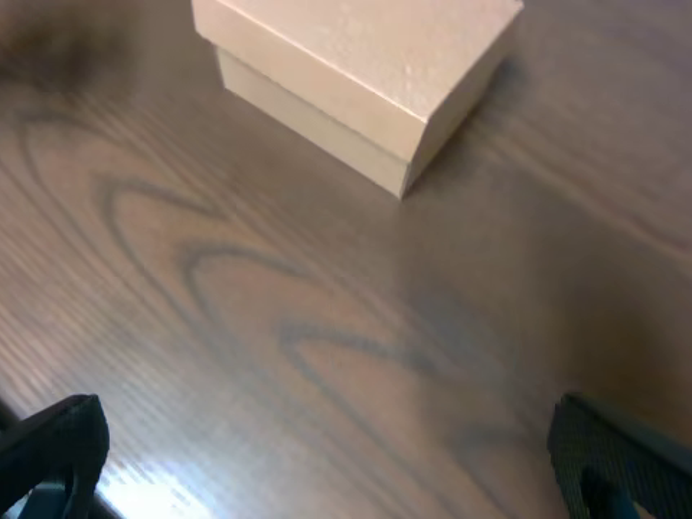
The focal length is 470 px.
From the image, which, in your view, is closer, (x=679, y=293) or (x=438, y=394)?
(x=438, y=394)

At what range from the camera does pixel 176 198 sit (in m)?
0.374

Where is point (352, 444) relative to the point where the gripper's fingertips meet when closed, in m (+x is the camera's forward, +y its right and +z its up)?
(0.218, 0.009, -0.089)

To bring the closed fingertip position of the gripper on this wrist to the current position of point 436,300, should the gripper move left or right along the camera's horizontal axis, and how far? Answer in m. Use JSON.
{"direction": "right", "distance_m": 0.071}

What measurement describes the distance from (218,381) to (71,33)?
36.7 cm

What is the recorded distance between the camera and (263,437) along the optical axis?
0.312 meters

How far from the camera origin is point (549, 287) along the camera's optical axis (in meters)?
0.361

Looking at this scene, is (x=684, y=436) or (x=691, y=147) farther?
(x=691, y=147)

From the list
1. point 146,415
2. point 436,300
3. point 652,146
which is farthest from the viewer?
point 652,146

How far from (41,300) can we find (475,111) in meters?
0.388

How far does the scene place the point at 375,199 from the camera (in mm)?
382

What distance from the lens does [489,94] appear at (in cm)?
42.7

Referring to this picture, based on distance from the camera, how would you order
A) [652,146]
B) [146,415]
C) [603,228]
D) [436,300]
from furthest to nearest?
1. [652,146]
2. [603,228]
3. [436,300]
4. [146,415]

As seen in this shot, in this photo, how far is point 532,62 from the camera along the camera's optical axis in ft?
1.457

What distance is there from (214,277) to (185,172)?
0.098 m

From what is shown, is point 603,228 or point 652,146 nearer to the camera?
point 603,228

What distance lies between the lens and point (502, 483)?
30.9 cm

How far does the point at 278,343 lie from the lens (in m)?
0.335

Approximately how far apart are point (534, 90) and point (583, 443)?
414 mm

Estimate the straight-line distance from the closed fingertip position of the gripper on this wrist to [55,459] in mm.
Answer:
48

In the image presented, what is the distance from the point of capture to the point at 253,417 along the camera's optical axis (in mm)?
316

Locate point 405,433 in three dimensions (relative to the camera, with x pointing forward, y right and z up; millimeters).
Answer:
(317, 40, -117)

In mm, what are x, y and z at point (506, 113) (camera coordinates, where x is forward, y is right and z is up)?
(421, 142, 130)

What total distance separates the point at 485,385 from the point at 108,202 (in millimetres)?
322

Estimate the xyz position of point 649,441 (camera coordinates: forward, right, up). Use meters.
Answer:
(0.071, 0.045, -0.027)

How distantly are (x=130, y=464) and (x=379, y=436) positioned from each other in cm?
16.6

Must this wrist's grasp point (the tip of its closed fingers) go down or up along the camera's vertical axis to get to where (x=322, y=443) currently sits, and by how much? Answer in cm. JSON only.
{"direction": "down", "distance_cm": 8.8}
